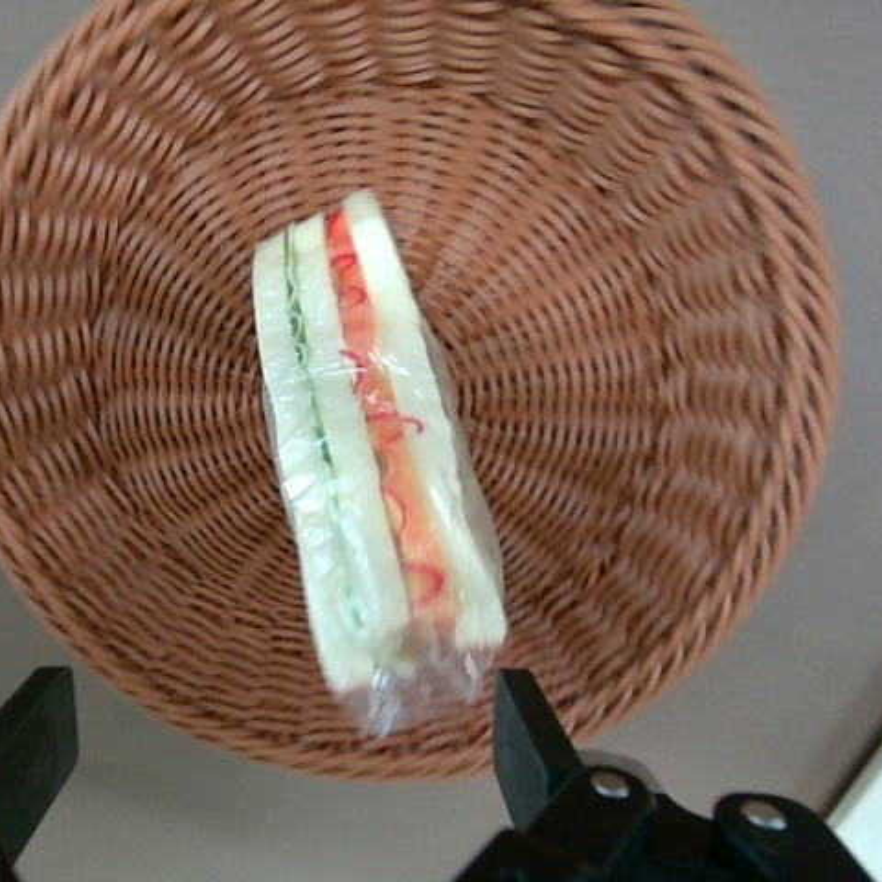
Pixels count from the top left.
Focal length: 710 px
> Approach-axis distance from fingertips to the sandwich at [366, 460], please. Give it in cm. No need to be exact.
About 4 centimetres.
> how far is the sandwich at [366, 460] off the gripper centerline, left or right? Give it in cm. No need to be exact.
2 centimetres to the right.
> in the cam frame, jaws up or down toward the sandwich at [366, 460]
Up.
